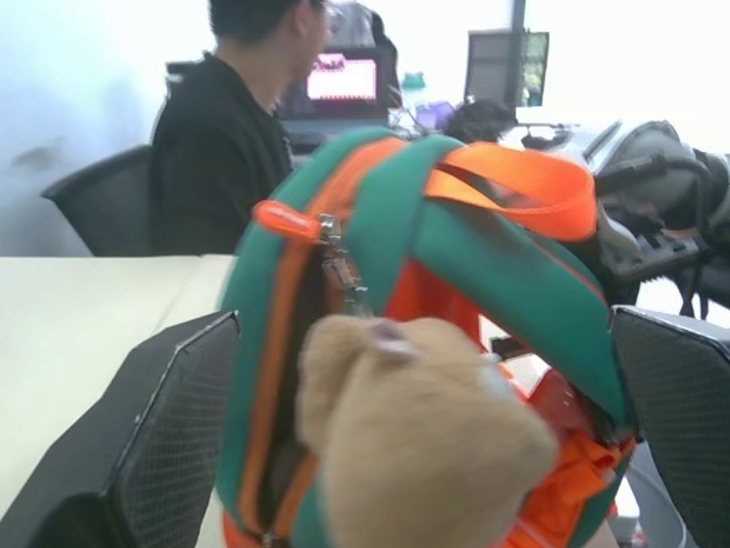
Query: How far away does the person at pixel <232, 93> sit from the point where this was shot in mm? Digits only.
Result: 855
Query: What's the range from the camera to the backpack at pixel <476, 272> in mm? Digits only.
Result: 178
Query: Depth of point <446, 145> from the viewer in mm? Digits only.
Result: 204
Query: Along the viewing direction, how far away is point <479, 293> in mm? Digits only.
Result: 180
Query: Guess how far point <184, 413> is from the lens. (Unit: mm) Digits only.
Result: 73
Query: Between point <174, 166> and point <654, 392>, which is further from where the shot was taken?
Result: point <174, 166>
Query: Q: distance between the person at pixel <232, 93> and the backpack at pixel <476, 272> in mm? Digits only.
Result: 772
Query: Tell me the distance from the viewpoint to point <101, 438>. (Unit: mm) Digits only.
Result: 61
